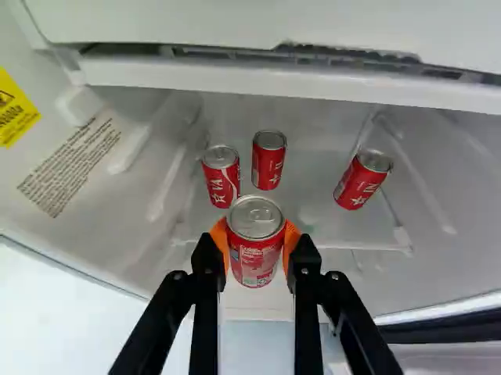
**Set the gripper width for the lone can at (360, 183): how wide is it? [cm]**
Around 5.7 cm, I'd say.

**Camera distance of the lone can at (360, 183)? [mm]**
Its depth is about 291 mm.

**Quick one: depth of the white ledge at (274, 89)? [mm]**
Roughly 122 mm from the viewpoint.

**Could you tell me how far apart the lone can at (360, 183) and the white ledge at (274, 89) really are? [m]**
Somewhere around 0.231 m.

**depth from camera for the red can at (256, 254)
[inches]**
The red can at (256, 254) sits about 6.5 in away.

